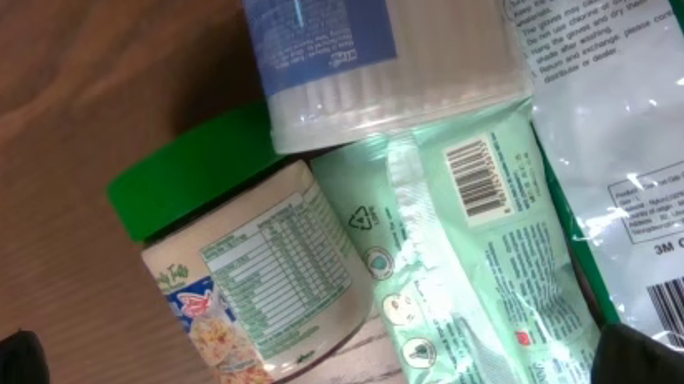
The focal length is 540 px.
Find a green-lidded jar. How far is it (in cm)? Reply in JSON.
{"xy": [251, 256], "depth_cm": 16.5}
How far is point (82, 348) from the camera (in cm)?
27.1
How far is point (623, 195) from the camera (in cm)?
17.9
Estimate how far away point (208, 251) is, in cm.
16.4
